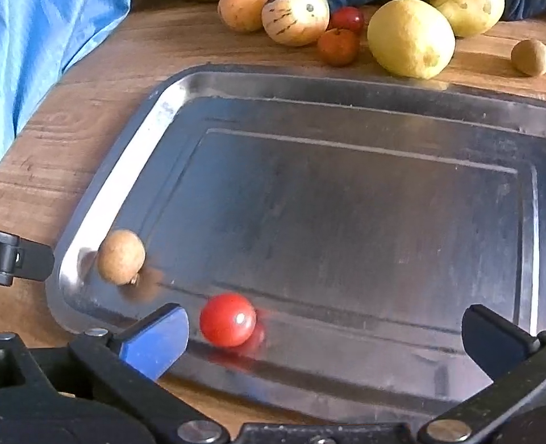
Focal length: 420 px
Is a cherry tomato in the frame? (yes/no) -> Yes.
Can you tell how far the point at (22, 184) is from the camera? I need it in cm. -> 29.5 cm.
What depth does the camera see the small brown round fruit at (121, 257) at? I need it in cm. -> 21.4 cm.
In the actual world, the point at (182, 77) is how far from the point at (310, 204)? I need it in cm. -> 14.3 cm.
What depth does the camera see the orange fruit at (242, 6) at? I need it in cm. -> 30.4 cm.
